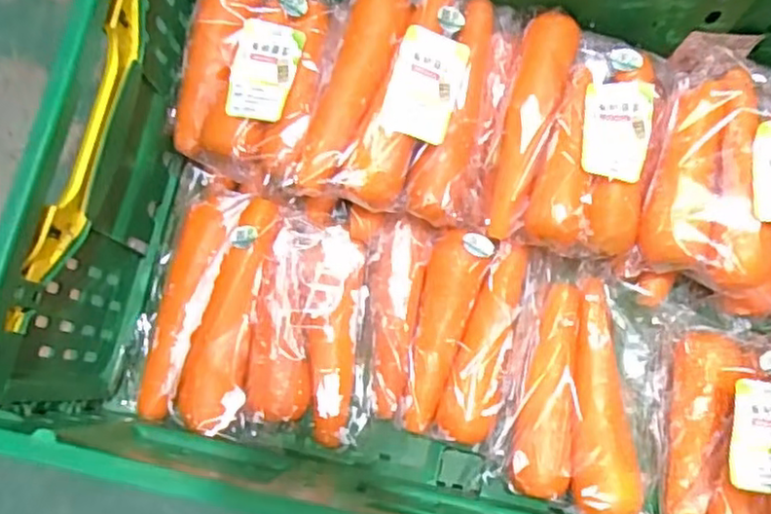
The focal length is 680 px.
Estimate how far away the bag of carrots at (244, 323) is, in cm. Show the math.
Edge pixels: (273, 197), (217, 435)
True size ≈ 19.6 cm
Size in the image = √((273 − 217)² + (435 − 197)²) = 244 px
Depth = focal length × true size ÷ size in the image = 680 × 19.6 ÷ 244 = 54.6 cm
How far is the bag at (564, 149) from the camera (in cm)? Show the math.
Edge pixels: (573, 19), (526, 241)
True size ≈ 17.4 cm
Size in the image = √((573 − 526)² + (241 − 19)²) = 227 px
Depth = focal length × true size ÷ size in the image = 680 × 17.4 ÷ 227 = 52.1 cm
